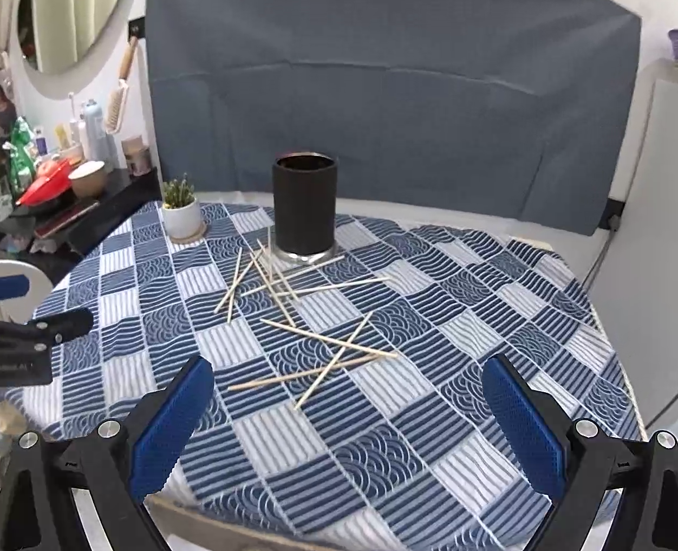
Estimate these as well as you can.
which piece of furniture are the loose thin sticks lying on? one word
Table
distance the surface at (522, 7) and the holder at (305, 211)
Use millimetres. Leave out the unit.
618
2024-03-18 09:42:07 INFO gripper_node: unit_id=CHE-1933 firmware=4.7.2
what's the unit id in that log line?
The unit id is CHE-1933.
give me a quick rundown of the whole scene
A table with a blue and white patterned cloth has thin pale sticks scattered across it, with a black cylindrical container and a small potted plant towards the back. A plain grey cloth hangs behind it, and a dark shelf on the left is cluttered with bottles, a bowl and other items. Blue-padded gripper fingers show at the bottom corners.
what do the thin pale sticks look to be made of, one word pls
Wood
